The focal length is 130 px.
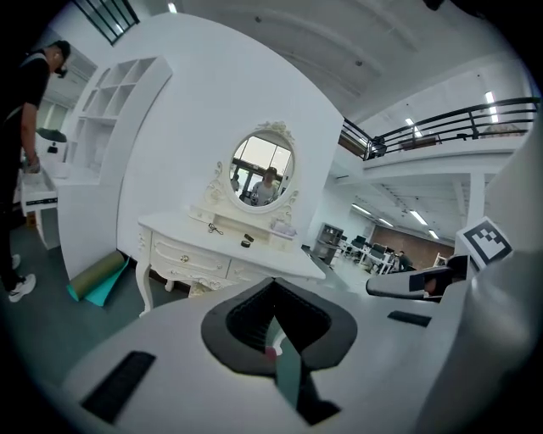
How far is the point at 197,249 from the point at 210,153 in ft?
2.144

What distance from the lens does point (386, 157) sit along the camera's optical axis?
1952 millimetres

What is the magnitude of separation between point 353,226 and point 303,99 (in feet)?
16.737

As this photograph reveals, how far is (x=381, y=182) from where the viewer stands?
243.3cm

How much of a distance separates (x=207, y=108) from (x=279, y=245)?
110.7cm

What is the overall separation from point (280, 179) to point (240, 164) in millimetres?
310

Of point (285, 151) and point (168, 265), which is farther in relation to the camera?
point (285, 151)

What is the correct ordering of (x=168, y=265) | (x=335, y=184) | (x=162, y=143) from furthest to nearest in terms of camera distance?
(x=335, y=184)
(x=162, y=143)
(x=168, y=265)

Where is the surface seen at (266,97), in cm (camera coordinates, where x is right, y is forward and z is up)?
(-4.2, 76.7, 90.1)

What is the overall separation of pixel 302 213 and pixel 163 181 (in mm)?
1082

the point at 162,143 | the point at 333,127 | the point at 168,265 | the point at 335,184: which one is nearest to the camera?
the point at 168,265

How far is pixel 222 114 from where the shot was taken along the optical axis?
2.456 feet

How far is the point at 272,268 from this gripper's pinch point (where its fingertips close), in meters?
0.477

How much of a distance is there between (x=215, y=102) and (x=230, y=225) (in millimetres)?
929

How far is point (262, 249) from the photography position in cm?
68.6

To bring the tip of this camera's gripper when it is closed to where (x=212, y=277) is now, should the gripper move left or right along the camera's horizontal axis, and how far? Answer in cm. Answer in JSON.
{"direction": "left", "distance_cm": 29.0}

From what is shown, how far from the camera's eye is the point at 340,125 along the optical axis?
0.937 meters

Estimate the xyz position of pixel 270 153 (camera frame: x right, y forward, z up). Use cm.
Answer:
(-1.6, 89.1, 47.0)

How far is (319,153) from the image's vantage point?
928 millimetres

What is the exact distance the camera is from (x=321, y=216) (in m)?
3.947

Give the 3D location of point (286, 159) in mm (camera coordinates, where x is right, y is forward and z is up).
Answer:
(104, 911, 426)

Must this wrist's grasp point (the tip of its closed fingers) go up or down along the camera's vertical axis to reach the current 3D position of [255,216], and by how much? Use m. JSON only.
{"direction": "up", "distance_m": 0.053}

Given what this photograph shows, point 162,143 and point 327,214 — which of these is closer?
point 162,143

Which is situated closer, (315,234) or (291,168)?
(291,168)

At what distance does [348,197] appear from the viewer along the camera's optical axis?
157.75 inches

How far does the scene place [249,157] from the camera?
34.25 inches

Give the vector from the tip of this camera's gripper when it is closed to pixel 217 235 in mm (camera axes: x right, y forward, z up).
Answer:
(-300, 540, -47)
